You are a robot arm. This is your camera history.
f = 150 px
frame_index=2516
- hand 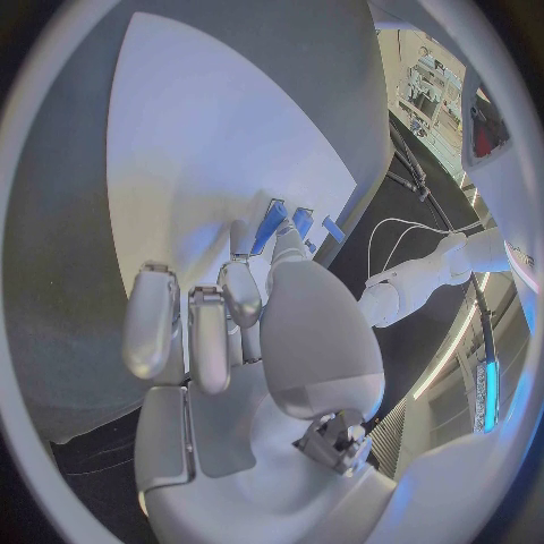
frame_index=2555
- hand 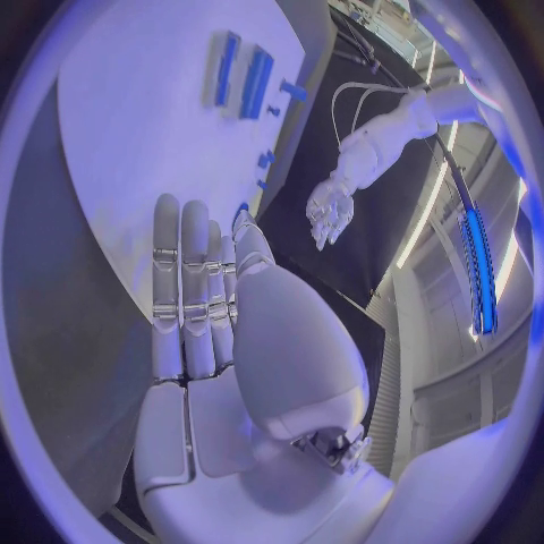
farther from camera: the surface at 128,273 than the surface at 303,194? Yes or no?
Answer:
no
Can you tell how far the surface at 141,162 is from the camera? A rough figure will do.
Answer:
7 cm
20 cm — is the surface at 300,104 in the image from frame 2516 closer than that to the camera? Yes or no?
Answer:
yes
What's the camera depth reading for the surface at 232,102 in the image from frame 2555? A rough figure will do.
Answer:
12 cm
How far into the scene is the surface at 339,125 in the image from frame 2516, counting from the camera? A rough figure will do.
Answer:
14 cm
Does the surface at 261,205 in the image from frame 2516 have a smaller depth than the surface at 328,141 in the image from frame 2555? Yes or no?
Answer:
yes
